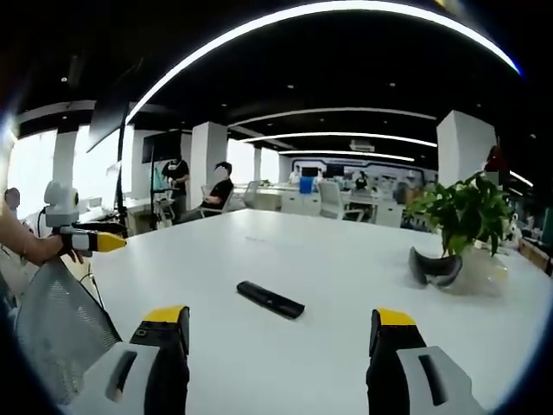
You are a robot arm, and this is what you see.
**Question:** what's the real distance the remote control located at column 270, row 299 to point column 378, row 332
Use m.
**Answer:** 0.269 metres.

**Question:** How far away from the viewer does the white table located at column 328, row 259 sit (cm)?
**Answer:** 53.8 centimetres.

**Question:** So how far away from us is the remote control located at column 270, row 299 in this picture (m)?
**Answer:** 0.327 metres.

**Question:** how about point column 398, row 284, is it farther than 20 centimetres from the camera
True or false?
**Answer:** True.

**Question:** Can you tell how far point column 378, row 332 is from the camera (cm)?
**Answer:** 8.0 centimetres.

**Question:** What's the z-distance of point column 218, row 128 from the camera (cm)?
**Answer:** 389.9 centimetres.

